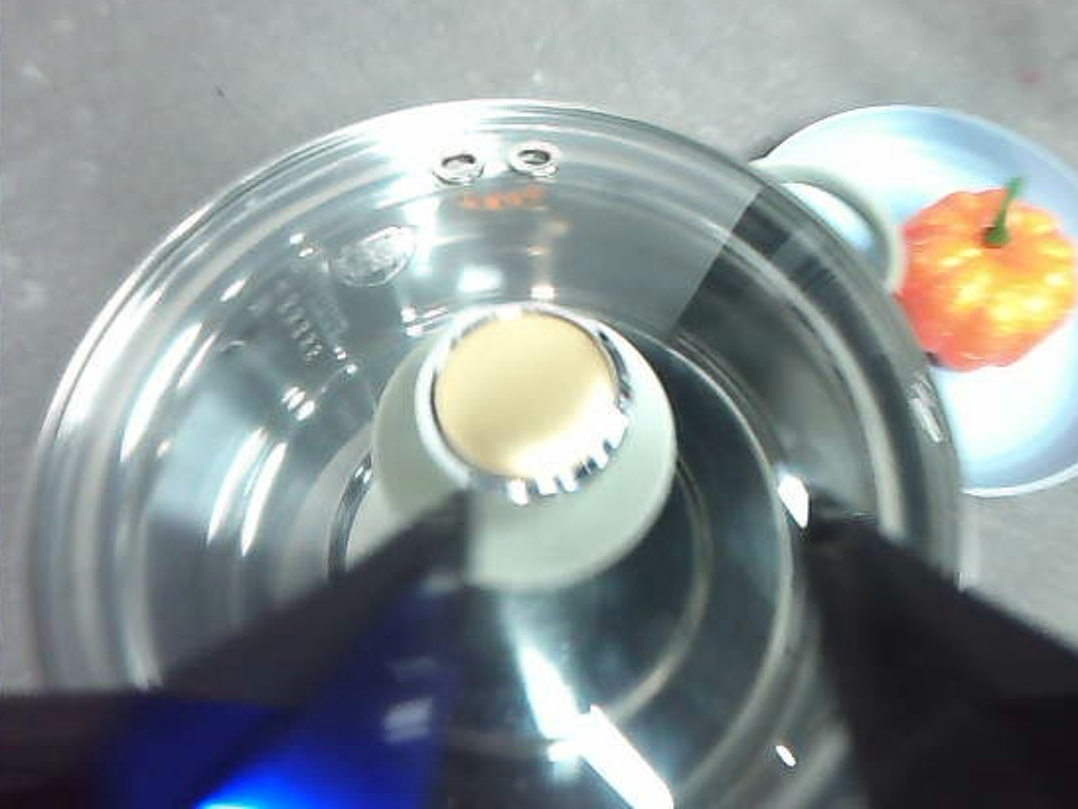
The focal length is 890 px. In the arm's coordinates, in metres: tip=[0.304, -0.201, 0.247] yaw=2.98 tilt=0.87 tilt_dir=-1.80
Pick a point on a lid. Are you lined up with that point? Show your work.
Lid: at (557, 316)
Going straight down, the gripper lands at: (591, 711)
Offset right in the image ≈ -0.013 m
Offset up in the image ≈ 0.058 m
Image right, in the arm's axes = (cos(yaw), sin(yaw)) = (cos(2.98), sin(2.98)) = (-0.987, 0.161)
Image up, in the arm's axes = (-sin(yaw), cos(yaw)) = (-0.161, -0.987)
Move = offset right × image right + offset up × image up = -0.013 × (-0.987, 0.161) + 0.058 × (-0.161, -0.987) = (0.003, -0.059) m
New position = tip + move = (0.304, -0.201) + (0.003, -0.059) = (0.307, -0.260) m
Length of the move = √(0.003² + (-0.059)²) = 0.059 m
Lined up (within 0.02 m)? 0.059 ≥ 0.02, so no
